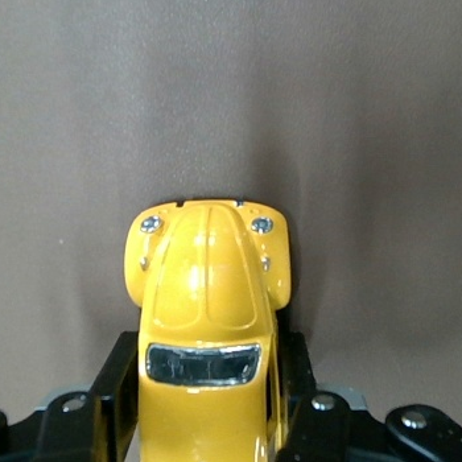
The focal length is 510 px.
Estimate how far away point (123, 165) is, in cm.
15.3
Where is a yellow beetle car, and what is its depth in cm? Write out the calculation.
Position in the image: (207, 272)
Edge pixels: (139, 338), (276, 338)
Apparent size = 276 − 139 = 137 px
Physical size ≈ 3.6 cm
Depth = focal length × physical size ÷ apparent size = 510 × 3.6 ÷ 137 = 13.4 cm
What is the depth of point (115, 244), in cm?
15.7
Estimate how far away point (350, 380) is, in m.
0.16
